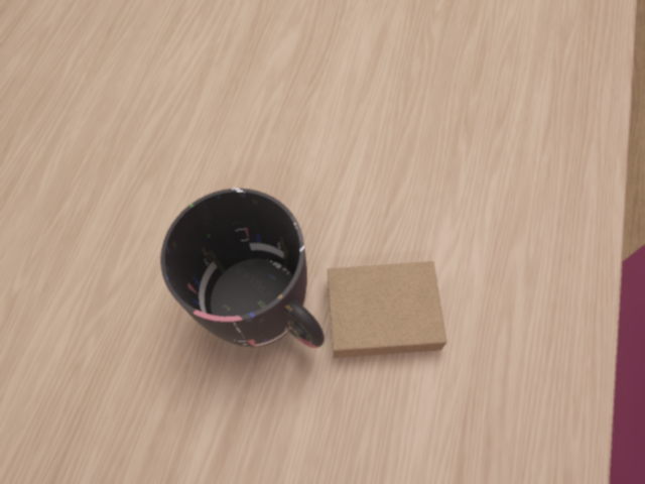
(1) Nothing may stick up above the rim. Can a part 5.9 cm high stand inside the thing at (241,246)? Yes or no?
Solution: yes
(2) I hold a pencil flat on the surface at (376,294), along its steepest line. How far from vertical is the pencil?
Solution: approx. 90°
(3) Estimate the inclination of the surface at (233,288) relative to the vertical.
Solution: approx. 90°
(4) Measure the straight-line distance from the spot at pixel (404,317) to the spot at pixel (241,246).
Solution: approx. 14.4 cm
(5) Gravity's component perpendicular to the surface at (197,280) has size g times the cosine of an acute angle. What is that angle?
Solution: approx. 84°
